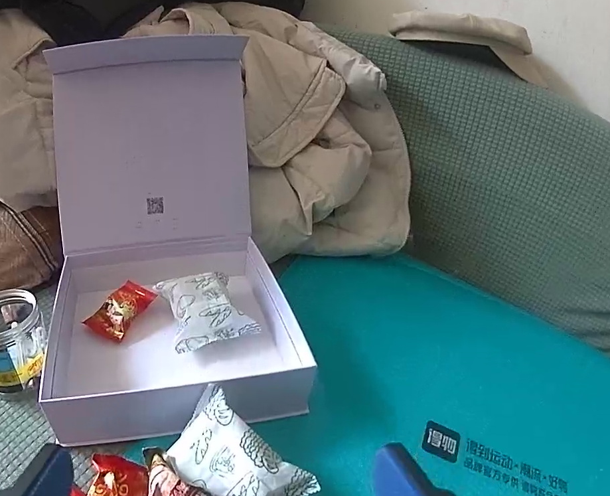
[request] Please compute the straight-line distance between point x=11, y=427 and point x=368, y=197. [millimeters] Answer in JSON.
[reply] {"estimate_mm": 520}
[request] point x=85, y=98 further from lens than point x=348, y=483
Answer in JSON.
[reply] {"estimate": true}
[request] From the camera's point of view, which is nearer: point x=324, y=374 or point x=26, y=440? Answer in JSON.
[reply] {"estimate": "point x=26, y=440"}
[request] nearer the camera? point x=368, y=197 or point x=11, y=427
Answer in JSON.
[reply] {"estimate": "point x=11, y=427"}
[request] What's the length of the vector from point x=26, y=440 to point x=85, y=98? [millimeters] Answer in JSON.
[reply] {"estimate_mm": 374}
